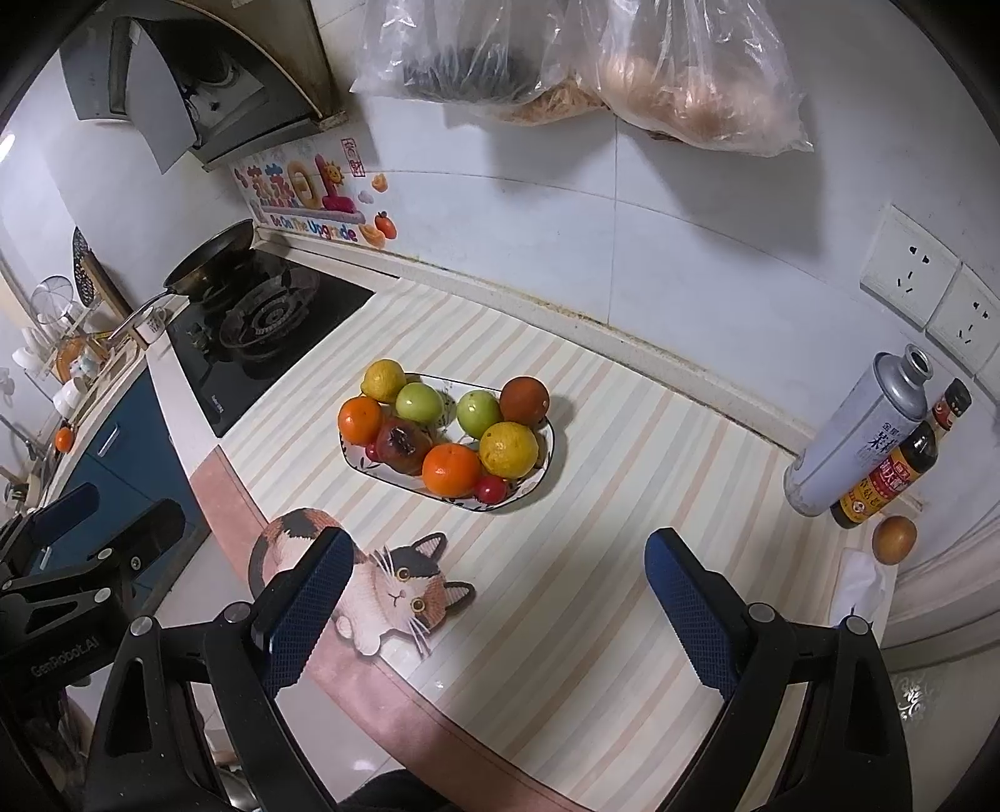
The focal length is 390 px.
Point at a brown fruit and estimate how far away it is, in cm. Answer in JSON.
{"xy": [525, 396], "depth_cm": 41.3}
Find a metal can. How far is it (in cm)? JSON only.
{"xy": [828, 475], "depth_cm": 29.7}
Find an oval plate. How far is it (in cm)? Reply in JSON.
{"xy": [449, 432], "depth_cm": 48.1}
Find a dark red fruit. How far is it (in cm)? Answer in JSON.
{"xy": [491, 489], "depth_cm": 39.4}
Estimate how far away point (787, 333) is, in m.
0.316
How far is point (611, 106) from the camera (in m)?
0.203
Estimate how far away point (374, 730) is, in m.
0.292
